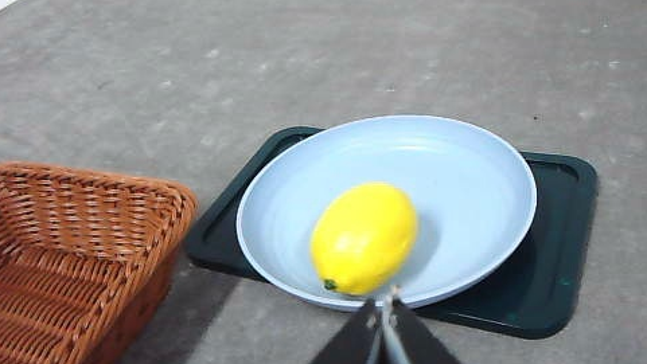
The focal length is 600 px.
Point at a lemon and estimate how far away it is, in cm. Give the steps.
Pixel: (365, 233)
Edges: (321, 279), (406, 195)
Apparent span = √((406 − 321)² + (279 − 195)²) = 120 px
Real span ≈ 7.3 cm
Distance = focal length × real span / apparent span = 600 × 7.3 / 120 = 36.5 cm
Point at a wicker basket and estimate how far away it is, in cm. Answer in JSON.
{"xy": [59, 253], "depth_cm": 43.5}
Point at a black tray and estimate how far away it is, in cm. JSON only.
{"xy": [526, 300], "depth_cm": 35.3}
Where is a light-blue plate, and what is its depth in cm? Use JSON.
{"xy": [470, 186], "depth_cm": 42.7}
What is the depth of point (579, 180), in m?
0.425
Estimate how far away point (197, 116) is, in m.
0.583
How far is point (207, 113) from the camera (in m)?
0.584
